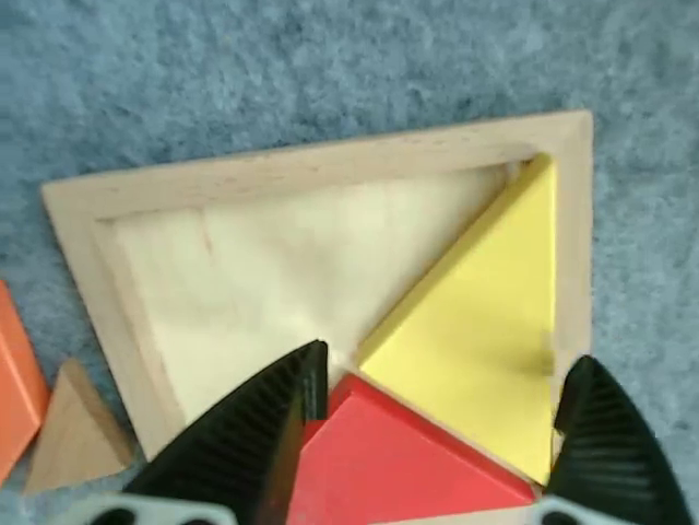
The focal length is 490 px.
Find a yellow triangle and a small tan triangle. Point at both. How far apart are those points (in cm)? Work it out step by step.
Yellow triangle: pixel (462, 349), depth ≈ 12.4 cm
Small tan triangle: pixel (83, 445), depth ≈ 13.2 cm
Offset across the image ≈ 10.3 cm
Depth offset = 13.2 - 12.4 = 0.8 cm
Total distance = sqrt(offset across the image^2 + depth offset^2) = sqrt(10.3^2 + 0.8^2) = 10.3 cm
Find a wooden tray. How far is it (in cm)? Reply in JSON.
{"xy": [212, 265], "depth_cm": 12.4}
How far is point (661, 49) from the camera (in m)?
0.110
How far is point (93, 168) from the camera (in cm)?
11.6
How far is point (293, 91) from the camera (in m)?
0.111
